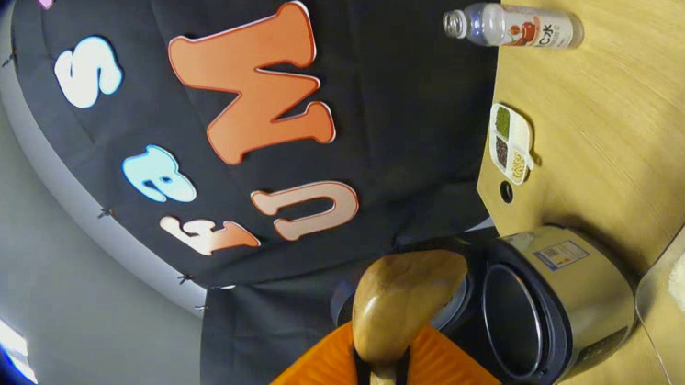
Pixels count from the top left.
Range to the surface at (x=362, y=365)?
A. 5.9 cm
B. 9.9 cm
B. 9.9 cm

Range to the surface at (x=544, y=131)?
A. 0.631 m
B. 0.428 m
B. 0.428 m

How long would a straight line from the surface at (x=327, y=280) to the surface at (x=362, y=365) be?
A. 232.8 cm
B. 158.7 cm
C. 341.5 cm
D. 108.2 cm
D. 108.2 cm

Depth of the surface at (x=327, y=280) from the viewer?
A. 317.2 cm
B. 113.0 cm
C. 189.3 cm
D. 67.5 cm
B. 113.0 cm

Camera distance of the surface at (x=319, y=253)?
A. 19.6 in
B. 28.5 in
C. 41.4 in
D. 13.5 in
C. 41.4 in

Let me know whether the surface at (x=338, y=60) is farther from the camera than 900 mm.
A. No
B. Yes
A. No

